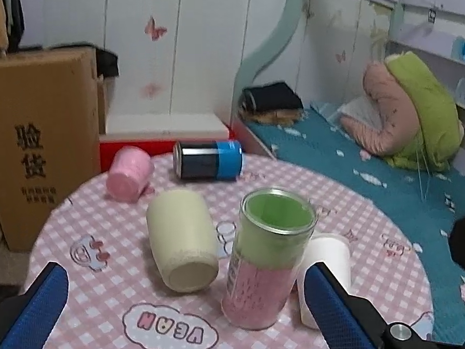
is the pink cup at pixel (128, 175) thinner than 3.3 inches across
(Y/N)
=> Y.
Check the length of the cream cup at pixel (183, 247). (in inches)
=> Approximately 4.8 inches.
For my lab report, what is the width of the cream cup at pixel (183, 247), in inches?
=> Approximately 2.9 inches.
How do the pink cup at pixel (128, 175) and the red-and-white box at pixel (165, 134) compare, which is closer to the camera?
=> The pink cup.
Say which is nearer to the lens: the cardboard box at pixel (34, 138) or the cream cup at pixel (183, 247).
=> The cream cup.
